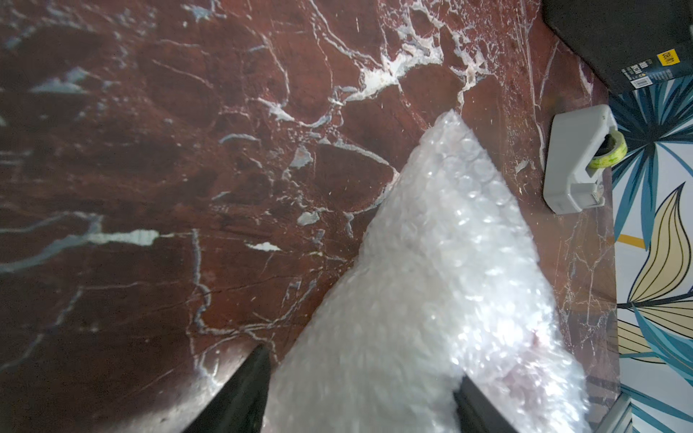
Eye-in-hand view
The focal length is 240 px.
> Looking at this photo, what's the depth of the point at (563, 303)?
32.4 cm
> what depth is the point at (376, 149) at
16.4 cm
> Determine whether the point at (132, 210) is positioned at a distance of less than 20 cm from the camera.
yep
> What's the camera depth reading for the point at (323, 92)?
14.4 cm
> I'd like the distance from the camera to the point at (193, 292).
10.8 cm
